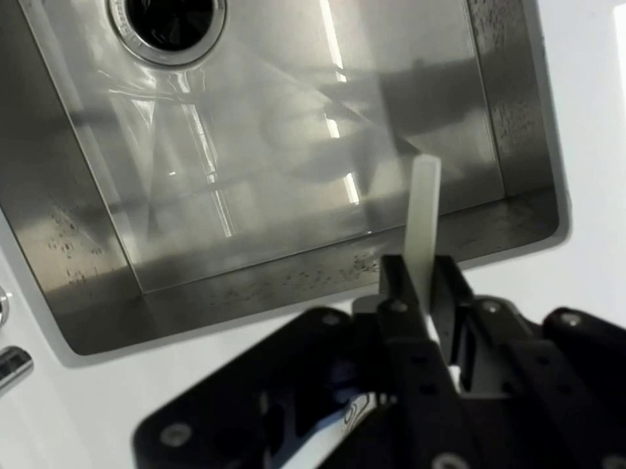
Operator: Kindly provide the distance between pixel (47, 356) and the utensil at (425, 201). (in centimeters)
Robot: about 36.8 cm
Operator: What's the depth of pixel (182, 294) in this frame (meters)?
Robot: about 0.521 m
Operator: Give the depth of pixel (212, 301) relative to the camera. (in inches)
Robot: about 18.4 in
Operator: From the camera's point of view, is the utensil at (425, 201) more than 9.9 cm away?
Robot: yes
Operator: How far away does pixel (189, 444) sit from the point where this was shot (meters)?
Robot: about 0.082 m
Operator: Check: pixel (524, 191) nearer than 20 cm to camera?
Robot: no
